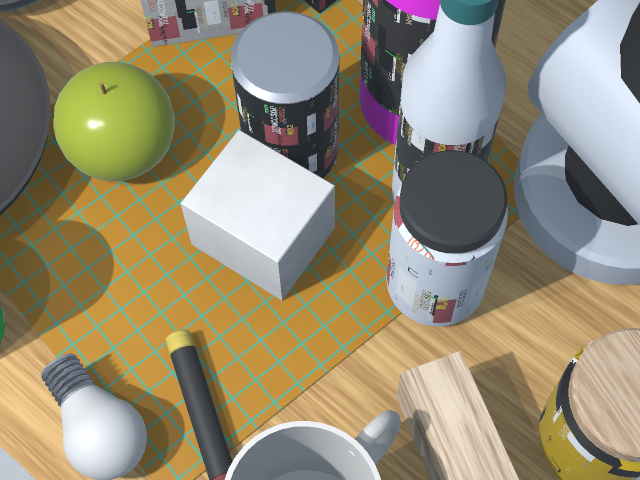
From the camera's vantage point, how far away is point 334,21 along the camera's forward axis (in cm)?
84.9

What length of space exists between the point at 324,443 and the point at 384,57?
24.4cm

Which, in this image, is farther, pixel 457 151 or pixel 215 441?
pixel 215 441

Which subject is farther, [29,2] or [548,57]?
[29,2]

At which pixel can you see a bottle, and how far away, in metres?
(451,88), 0.634 metres

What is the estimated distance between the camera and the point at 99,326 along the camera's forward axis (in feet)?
2.465

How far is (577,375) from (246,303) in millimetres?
231

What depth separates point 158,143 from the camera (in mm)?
755

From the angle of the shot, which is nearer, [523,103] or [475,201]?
[475,201]

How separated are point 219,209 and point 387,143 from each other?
0.151 m

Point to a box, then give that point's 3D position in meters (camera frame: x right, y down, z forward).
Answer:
[260,214], at (-0.037, -0.016, 0.712)

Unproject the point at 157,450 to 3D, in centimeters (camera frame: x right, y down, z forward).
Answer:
(-10.1, 13.1, 71.7)

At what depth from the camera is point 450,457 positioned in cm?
66.3

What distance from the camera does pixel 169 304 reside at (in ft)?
2.484

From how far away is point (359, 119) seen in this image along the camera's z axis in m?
0.814

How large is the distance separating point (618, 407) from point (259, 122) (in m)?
0.273

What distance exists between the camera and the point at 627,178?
652 millimetres

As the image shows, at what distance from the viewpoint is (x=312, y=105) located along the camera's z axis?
694mm

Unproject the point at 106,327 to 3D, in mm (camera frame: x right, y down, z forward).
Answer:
(-140, 57, 751)
